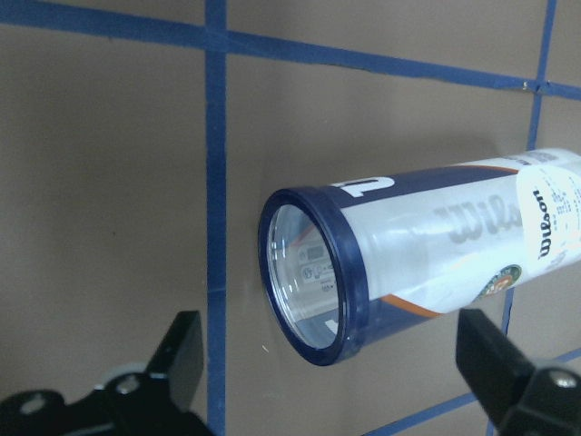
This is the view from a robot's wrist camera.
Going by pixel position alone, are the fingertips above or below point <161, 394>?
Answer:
above
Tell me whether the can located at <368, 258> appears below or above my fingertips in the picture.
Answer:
above
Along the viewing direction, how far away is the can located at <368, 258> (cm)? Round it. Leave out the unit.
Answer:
16
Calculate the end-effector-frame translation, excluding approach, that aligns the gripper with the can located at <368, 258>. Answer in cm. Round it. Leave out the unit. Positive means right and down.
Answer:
1, -2
